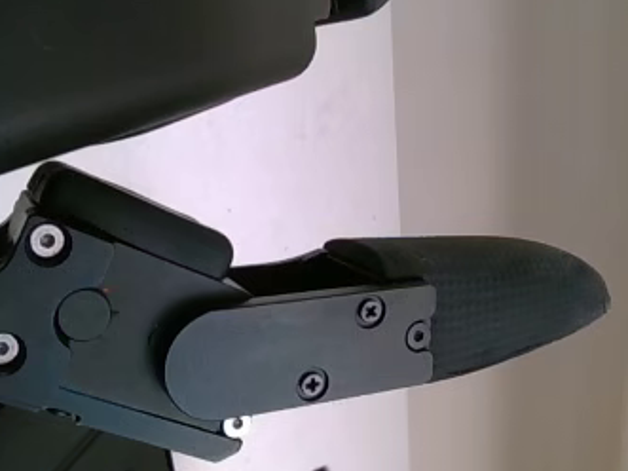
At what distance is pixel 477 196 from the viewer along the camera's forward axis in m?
0.424

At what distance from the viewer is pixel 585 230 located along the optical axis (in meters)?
0.408

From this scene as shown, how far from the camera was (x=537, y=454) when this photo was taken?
47.5cm

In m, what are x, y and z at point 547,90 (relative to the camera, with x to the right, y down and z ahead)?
(0.118, -0.074, 0.388)

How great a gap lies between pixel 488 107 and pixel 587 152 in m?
0.055

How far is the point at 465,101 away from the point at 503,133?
0.026m

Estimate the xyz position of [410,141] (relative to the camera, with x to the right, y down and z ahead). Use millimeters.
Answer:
(54, -53, 424)

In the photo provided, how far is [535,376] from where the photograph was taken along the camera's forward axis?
0.454m

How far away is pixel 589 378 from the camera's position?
44.1 cm

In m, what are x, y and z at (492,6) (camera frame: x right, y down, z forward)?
(0.089, -0.115, 0.383)

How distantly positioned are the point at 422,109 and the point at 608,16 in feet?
0.332

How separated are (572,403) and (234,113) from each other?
0.301 m

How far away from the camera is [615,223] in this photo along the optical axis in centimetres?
39.8

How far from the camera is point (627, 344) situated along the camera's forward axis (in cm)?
42.2

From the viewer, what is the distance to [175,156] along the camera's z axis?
22.3 centimetres

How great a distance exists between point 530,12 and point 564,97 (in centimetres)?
4.6

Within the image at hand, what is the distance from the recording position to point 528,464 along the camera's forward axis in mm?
480
